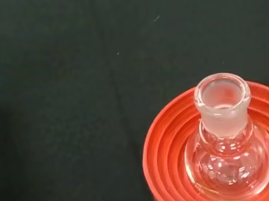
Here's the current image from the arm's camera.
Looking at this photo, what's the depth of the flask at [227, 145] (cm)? I'd say 26.4 cm.
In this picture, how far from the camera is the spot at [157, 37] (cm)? Its depth is about 40.5 cm.
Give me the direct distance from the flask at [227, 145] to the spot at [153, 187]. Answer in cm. About 4.5 cm.
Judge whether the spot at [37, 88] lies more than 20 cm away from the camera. yes
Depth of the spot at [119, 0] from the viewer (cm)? It's about 43.6 cm away.
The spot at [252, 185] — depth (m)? The spot at [252, 185] sits about 0.274 m away.
